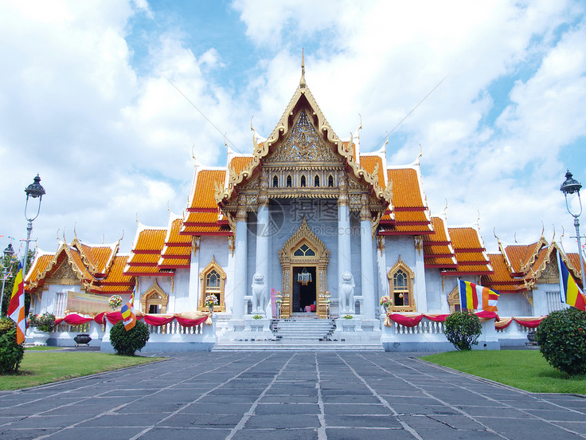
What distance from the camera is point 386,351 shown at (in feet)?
54.4

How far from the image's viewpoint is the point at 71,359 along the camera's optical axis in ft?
39.5

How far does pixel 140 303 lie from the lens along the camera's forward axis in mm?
24295

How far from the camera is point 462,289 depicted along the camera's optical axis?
1512 centimetres

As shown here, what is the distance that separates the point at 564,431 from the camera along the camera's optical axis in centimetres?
452

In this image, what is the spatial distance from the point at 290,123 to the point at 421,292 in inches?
401

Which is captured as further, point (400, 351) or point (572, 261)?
point (572, 261)

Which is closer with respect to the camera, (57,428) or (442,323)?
(57,428)

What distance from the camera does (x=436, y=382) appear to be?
26.5ft

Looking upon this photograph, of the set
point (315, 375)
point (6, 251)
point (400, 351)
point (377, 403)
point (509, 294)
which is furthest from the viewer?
point (6, 251)

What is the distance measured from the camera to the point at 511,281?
25.1 m

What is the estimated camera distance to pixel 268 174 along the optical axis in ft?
68.5

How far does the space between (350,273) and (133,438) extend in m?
14.7

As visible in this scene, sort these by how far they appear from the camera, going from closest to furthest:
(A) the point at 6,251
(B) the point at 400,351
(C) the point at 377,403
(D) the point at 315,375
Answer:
(C) the point at 377,403, (D) the point at 315,375, (B) the point at 400,351, (A) the point at 6,251

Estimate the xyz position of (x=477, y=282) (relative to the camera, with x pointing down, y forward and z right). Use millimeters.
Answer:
(3314, 24409, 9792)

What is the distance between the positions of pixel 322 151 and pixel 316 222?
367 centimetres

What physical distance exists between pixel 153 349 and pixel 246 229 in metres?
6.38

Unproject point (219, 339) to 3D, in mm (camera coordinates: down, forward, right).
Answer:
(4566, 17934, -2820)

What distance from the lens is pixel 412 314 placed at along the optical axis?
56.6 ft

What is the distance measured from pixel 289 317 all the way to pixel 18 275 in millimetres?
12818

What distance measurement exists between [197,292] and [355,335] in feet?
28.9

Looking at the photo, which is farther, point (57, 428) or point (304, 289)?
point (304, 289)

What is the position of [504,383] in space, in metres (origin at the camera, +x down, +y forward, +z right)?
(2.79, 7.85, 3.61)
